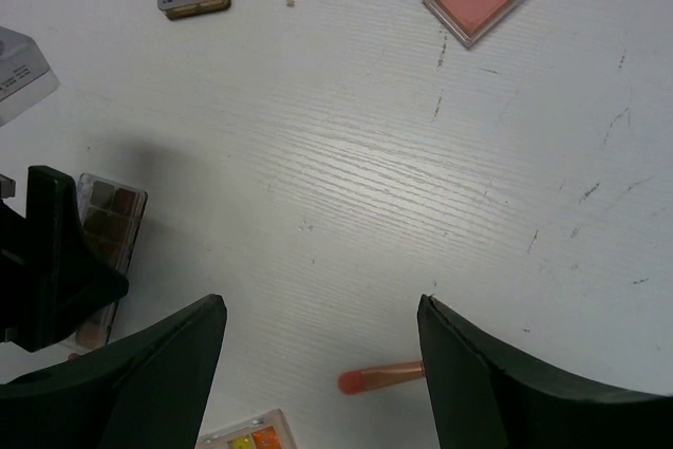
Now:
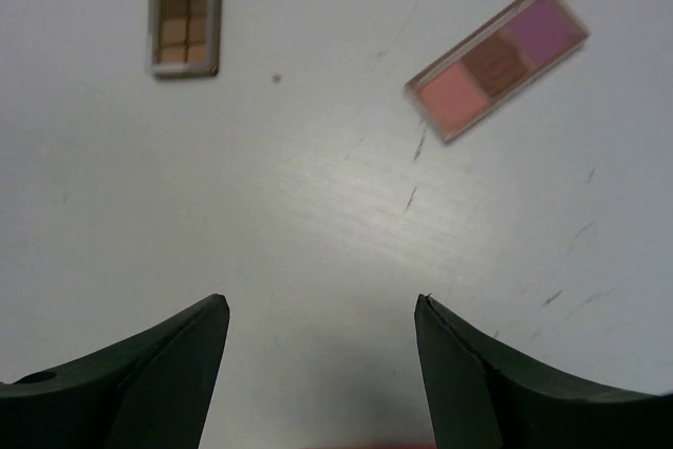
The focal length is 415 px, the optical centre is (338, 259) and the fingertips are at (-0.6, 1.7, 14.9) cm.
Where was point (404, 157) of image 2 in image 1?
[426, 68]
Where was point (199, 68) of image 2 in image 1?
[211, 3]
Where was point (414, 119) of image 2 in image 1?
[435, 25]
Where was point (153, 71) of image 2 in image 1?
[166, 10]
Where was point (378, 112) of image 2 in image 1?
[398, 23]
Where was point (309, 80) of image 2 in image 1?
[323, 2]
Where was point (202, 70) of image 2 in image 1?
[214, 4]
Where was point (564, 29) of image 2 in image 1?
out of view
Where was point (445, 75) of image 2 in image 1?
out of view
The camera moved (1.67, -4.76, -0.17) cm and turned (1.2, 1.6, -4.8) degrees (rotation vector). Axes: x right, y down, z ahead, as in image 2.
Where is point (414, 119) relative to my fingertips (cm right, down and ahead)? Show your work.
In image 1: (435, 25)
Lens distortion: small
With the camera's turn undone = (435, 25) rotated by (-1.2, -1.6, 4.8) degrees = (440, 46)
Shift in y = 46 − 119 = -73 px
Pixels from centre = 46 − 259 = -213 px
Depth = (focal length × move down − pixels from centre × move ahead) ÷ shift = (415 × (-4.76) − (-213) × (-0.17)) ÷ (-73) = (-1975.4 − 36.21) ÷ (-73) = -2011.61 ÷ (-73) = 27.6 cm
Right of the camera = (x − centre x) × depth ÷ focal length = (414 − 338) × 27.6 ÷ 415 = 5.1 cm
Down from the camera = (y − centre y) × depth ÷ focal length = (119 − 259) × 27.6 ÷ 415 = -9.3 cm
Offset = (right, down, depth) − fingertips = (5.1, -9.3, 27.6) − (-0.6, 1.7, 14.9) = (5.7, -11.0, 12.7) cm
Would the fingertips close on that exact spot? no
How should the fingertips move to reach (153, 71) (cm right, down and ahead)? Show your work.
In image 1: (166, 10)
Lens distortion: small
With the camera's turn undone = (166, 10) rotated by (-1.2, -1.6, 4.8) degrees = (176, 5)
Shift in y = 5 − 71 = -66 px
Pixels from centre = 5 − 259 = -254 px
Depth = (focal length × move down − pixels from centre × move ahead) ÷ shift = (415 × (-4.76) − (-254) × (-0.17)) ÷ (-66) = (-1975.4 − 43.18) ÷ (-66) = -2018.58 ÷ (-66) = 30.6 cm
Right of the camera ≈ -13.8 cm
Down from the camera ≈ -14.1 cm
Offset = (right, down, depth) − fingertips = (-13.8, -14.1, 30.6) − (-0.6, 1.7, 14.9) = (-13.2, -15.8, 15.7) cm
Would the fingertips close on that exact spot? no
